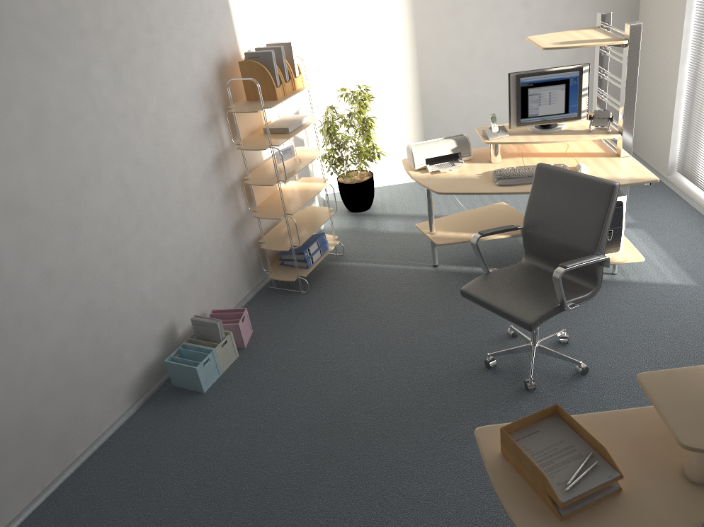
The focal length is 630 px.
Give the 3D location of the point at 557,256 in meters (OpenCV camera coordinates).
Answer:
(1.11, -0.04, 3.39)

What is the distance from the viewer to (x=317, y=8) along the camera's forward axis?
17.7 feet

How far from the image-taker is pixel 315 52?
18.3 ft

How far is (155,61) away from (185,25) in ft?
1.17

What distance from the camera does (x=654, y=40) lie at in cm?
526

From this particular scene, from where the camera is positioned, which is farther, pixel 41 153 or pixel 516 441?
pixel 41 153

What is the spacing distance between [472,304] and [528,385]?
91 cm

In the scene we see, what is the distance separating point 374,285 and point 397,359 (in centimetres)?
90

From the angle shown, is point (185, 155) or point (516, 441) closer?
point (516, 441)

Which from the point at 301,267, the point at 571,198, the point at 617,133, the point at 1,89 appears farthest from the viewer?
the point at 301,267

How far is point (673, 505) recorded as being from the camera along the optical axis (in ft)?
6.05

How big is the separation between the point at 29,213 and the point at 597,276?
2.82 meters

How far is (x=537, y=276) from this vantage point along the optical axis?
3445mm

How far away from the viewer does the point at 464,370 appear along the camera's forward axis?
11.9ft

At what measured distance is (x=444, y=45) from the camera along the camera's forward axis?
5.56 m

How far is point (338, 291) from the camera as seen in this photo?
180 inches

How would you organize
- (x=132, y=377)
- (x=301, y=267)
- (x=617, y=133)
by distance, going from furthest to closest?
(x=301, y=267) > (x=617, y=133) > (x=132, y=377)

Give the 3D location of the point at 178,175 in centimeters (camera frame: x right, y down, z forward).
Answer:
(-107, -54, 386)

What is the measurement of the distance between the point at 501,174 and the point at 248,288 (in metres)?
1.98

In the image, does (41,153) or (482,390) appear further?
(482,390)

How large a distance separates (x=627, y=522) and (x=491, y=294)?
1.57 meters

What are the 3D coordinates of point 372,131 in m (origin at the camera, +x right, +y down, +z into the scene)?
(0.20, -1.25, 5.92)

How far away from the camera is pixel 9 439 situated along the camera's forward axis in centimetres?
301
